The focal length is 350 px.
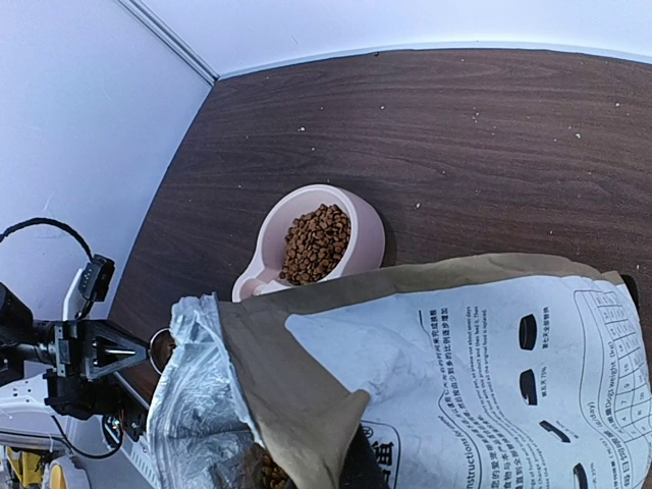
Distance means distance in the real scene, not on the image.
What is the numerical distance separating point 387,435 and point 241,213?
1.582 feet

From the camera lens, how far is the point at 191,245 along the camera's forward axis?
576 mm

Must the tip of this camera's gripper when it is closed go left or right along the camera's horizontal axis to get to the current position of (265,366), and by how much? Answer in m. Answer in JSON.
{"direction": "left", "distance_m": 0.022}

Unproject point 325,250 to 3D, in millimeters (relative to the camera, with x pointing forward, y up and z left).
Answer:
(390, -8, 6)

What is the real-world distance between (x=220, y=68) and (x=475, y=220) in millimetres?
735

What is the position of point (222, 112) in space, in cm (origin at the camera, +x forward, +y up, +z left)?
(69.9, 28.6, 23.8)

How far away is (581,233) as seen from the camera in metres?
0.300

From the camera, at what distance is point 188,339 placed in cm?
11.4

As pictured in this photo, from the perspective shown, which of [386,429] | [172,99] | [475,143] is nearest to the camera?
[386,429]

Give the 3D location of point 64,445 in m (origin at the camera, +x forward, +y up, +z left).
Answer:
(0.555, -0.488, 0.640)

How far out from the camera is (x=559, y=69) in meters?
0.371

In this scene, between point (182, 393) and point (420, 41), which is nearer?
point (182, 393)

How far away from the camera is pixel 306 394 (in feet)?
0.306

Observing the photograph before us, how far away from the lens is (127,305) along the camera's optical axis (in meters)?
0.616

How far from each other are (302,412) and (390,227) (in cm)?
34.2

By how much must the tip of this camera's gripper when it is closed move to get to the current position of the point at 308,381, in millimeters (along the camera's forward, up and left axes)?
(8, 12, 9)

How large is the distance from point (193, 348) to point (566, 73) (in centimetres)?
53.0

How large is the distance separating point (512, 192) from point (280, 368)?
349mm

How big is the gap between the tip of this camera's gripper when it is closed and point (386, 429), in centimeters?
2.0

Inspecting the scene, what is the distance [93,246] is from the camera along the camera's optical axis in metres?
0.645

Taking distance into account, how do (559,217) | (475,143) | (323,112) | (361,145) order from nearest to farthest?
(559,217) < (475,143) < (361,145) < (323,112)

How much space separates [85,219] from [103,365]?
452mm

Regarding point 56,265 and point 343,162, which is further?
point 56,265

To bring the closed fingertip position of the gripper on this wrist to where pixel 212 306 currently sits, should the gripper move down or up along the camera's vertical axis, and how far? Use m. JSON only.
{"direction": "up", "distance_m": 0.032}

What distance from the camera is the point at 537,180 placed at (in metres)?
0.343

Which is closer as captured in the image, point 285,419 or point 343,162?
point 285,419

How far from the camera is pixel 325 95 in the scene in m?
0.556
